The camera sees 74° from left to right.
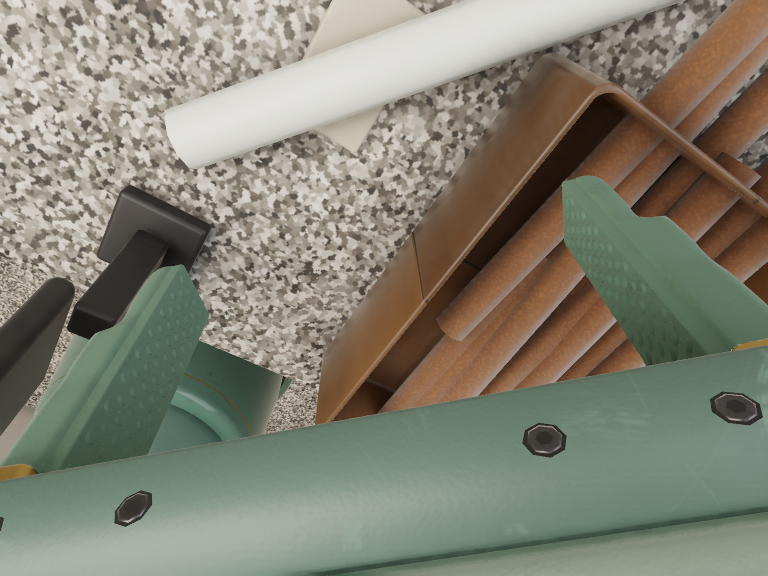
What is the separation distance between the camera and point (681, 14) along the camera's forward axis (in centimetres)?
29.3

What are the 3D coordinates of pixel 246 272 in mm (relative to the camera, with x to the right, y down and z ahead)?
(-102, -12, 380)

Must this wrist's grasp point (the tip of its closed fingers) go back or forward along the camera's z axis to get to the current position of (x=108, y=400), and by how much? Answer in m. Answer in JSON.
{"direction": "back", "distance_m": 0.045}

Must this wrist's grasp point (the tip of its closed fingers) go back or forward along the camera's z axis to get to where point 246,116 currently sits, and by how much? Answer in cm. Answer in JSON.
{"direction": "forward", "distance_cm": 12.6}

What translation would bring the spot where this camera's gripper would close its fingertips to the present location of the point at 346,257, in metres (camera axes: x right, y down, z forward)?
(-0.024, -0.012, 0.223)

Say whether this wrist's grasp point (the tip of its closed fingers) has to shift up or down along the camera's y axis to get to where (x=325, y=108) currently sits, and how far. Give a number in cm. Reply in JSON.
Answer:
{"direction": "up", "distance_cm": 8.7}

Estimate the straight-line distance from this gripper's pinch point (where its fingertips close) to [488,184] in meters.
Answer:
0.15

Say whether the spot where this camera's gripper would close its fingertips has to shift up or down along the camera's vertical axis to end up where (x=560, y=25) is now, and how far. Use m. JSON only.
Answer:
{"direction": "up", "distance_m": 0.123}

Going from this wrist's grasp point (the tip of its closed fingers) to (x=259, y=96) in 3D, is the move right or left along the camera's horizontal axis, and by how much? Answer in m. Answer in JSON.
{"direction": "left", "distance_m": 0.064}

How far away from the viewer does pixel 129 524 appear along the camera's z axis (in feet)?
0.20

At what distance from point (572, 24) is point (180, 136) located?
215 mm

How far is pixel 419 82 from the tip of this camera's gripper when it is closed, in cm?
16.0

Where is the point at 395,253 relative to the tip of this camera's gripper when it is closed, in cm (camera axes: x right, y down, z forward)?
(1.2, -1.5, 22.2)

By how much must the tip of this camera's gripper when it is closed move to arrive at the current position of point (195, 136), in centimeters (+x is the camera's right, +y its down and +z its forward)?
(-10.1, -7.3, 13.0)

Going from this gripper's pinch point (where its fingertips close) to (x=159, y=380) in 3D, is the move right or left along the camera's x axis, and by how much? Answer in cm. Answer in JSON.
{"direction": "left", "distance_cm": 5.2}

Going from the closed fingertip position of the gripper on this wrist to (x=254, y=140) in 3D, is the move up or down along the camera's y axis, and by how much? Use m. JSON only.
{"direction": "up", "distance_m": 0.072}

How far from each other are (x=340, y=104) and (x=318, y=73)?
1.9 cm

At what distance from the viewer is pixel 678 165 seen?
0.997 ft

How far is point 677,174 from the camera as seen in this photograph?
30.3 cm

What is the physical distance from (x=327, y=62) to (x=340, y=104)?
0.02m
